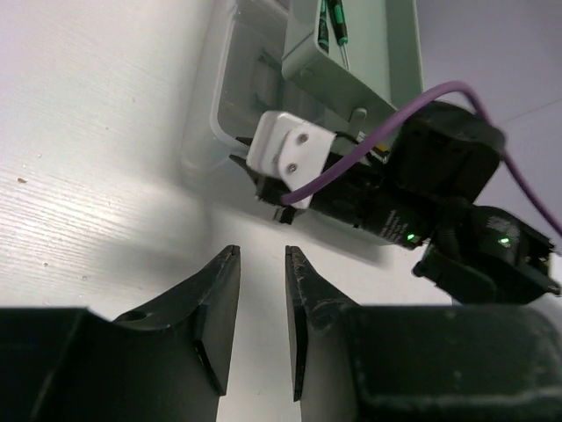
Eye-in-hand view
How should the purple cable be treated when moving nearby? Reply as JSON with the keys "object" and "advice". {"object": "purple cable", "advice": "Keep clear of it and avoid snagging or pulling it."}
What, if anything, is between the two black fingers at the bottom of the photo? The fingers are open and hold nothing, with only the pale tabletop visible between them.
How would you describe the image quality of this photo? Slightly soft, with some blurring
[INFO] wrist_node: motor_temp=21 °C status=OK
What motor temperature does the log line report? The log line reports a motor temperature of 21 °C.
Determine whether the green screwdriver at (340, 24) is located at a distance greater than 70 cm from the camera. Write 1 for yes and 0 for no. 0
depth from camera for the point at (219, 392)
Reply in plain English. The z-distance from the camera to the point at (219, 392) is 10.4 cm.
